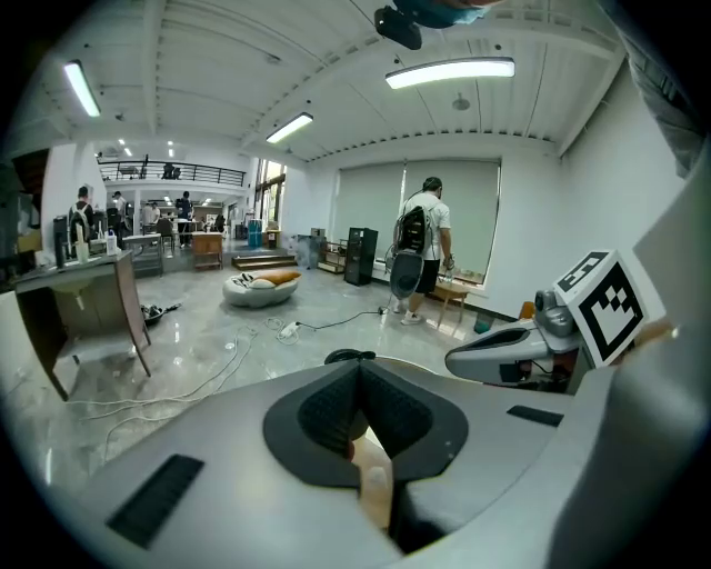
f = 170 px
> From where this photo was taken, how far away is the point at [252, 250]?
Approx. 13.9 feet.
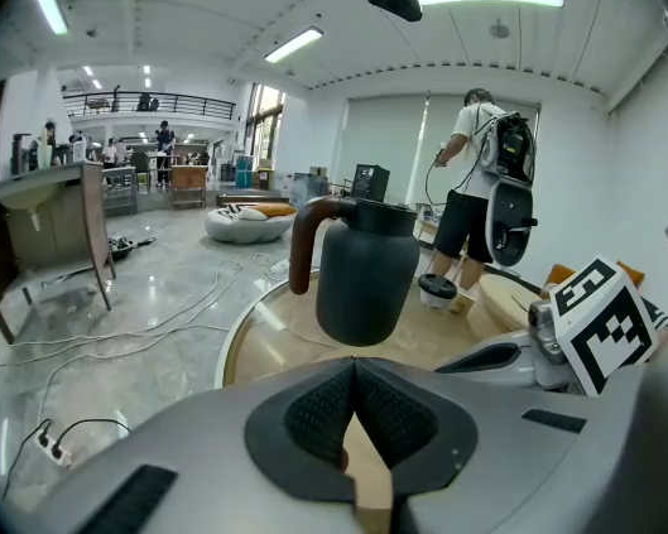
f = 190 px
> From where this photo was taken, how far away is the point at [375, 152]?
Approx. 10.6 feet.
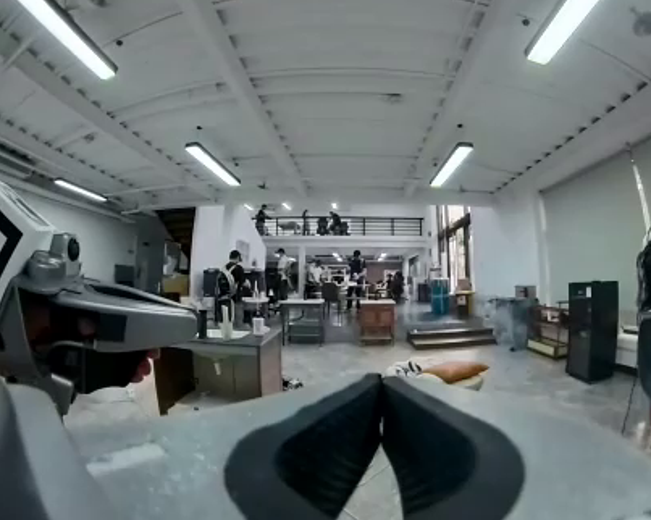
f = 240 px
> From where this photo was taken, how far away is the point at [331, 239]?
Approx. 19.6 feet.
